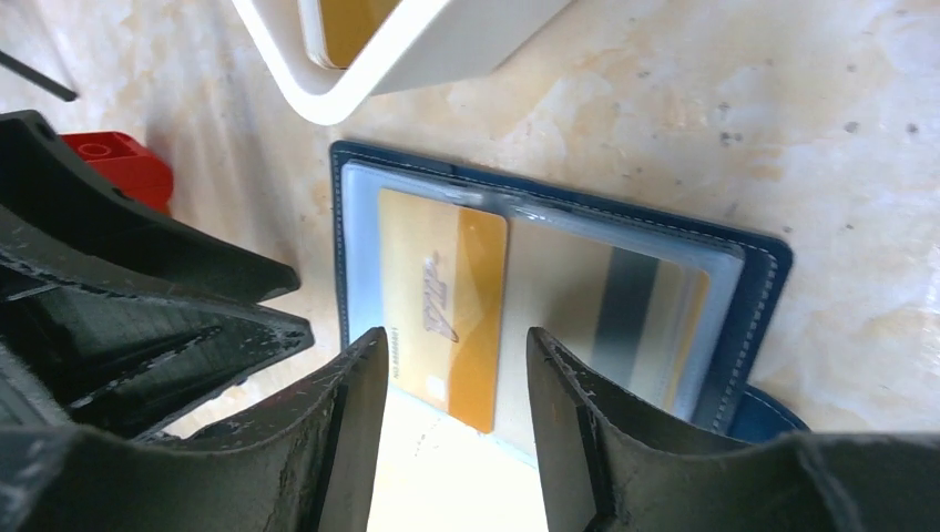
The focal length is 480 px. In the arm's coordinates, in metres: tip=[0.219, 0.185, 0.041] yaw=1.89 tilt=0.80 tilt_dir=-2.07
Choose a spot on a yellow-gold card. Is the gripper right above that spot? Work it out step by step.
Yellow-gold card: at (441, 238)
Going straight down, the gripper lands at: (498, 310)
Offset right in the picture ≈ -0.022 m
Offset up in the picture ≈ 0.023 m
Picture right, in the arm's axes = (cos(yaw), sin(yaw)) = (cos(1.89), sin(1.89)) = (-0.314, 0.949)
Picture up, in the arm's axes = (-sin(yaw), cos(yaw)) = (-0.949, -0.314)
Move = offset right × picture right + offset up × picture up = -0.022 × (-0.314, 0.949) + 0.023 × (-0.949, -0.314) = (-0.015, -0.028) m
New position = tip + move = (0.219, 0.185) + (-0.015, -0.028) = (0.204, 0.157) m
Length of the move = √((-0.015)² + (-0.028)²) = 0.032 m
Lined up (within 0.02 m)? 0.032 ≥ 0.02, so no
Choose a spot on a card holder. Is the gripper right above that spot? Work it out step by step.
Card holder: at (700, 261)
Going straight down, the gripper lands at: (498, 310)
Offset right in the picture ≈ 0.061 m
Offset up in the picture ≈ 0.028 m
Picture right, in the arm's axes = (cos(yaw), sin(yaw)) = (cos(1.89), sin(1.89)) = (-0.314, 0.949)
Picture up, in the arm's axes = (-sin(yaw), cos(yaw)) = (-0.949, -0.314)
Move = offset right × picture right + offset up × picture up = 0.061 × (-0.314, 0.949) + 0.028 × (-0.949, -0.314) = (-0.046, 0.049) m
New position = tip + move = (0.219, 0.185) + (-0.046, 0.049) = (0.173, 0.234) m
Length of the move = √((-0.046)² + 0.049²) = 0.067 m
Lined up (within 0.02 m)? 0.067 ≥ 0.02, so no
